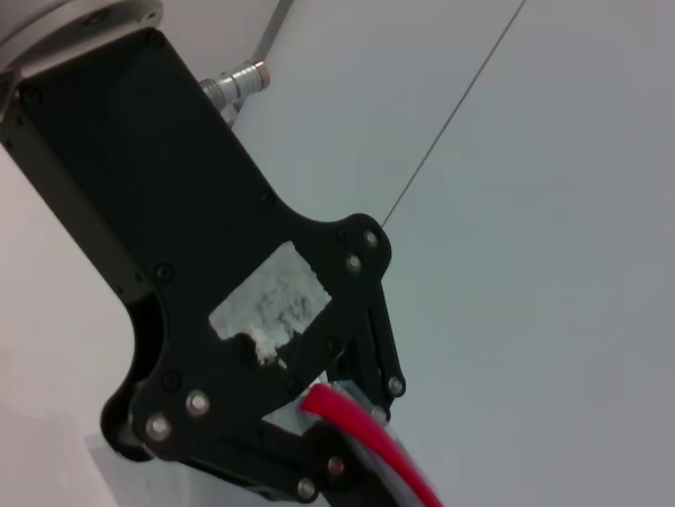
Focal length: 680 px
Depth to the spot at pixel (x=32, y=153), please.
about 10.7 centimetres
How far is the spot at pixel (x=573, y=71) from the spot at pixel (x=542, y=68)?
about 1.9 centimetres
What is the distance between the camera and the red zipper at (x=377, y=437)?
about 11.1 centimetres
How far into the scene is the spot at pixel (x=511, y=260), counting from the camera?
about 34.8 centimetres
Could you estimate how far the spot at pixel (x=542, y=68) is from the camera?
about 34.8 centimetres
